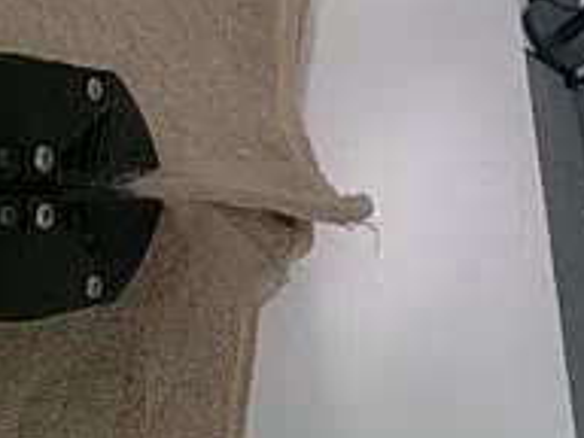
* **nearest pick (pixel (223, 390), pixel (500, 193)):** pixel (223, 390)
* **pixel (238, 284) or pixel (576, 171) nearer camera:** pixel (238, 284)
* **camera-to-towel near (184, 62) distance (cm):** 30.9
